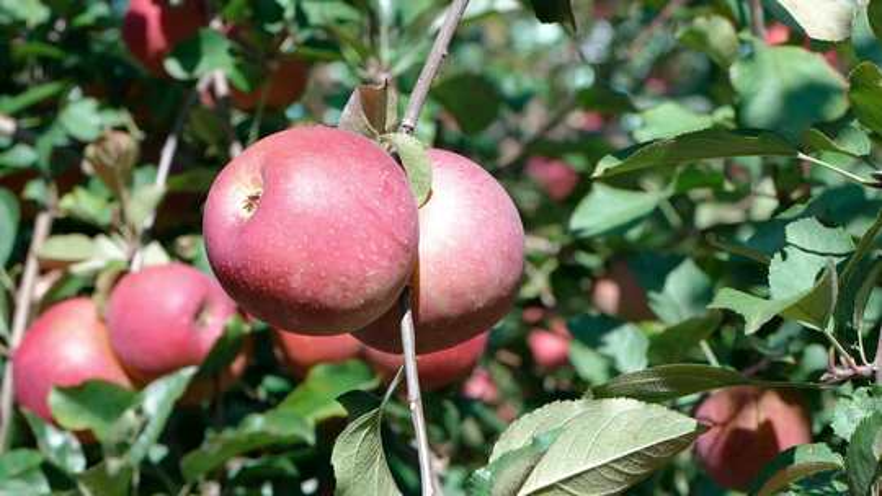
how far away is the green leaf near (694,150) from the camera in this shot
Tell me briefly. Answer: 80.4 centimetres, roughly.
